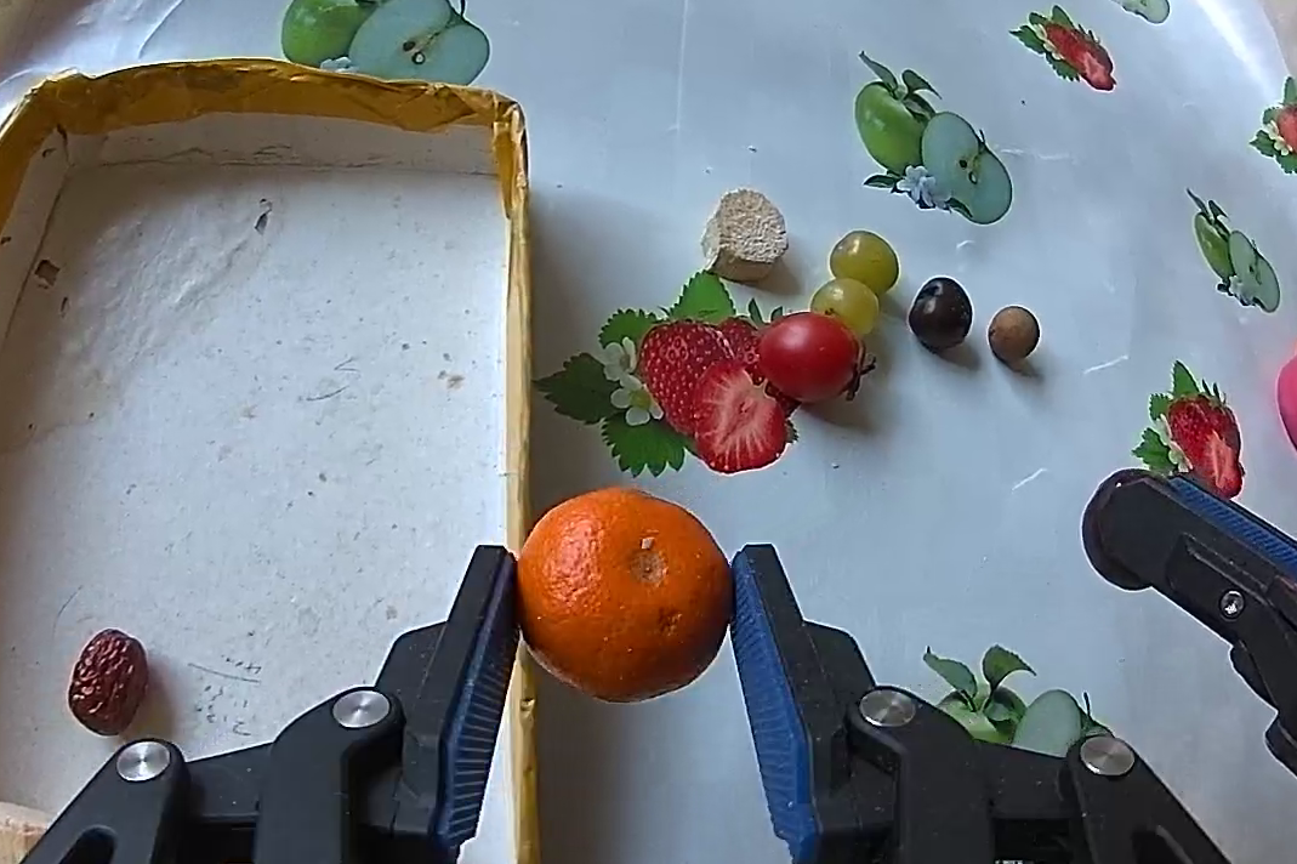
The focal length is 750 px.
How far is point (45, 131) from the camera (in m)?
0.20
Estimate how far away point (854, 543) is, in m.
0.23
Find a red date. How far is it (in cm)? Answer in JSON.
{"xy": [108, 680], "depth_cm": 14.9}
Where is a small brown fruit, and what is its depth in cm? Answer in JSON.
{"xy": [1014, 334], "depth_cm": 27.1}
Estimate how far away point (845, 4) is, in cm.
33.4
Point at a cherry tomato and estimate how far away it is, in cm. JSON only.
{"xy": [808, 358], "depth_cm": 23.5}
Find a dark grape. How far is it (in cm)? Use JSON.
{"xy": [939, 313], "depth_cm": 26.2}
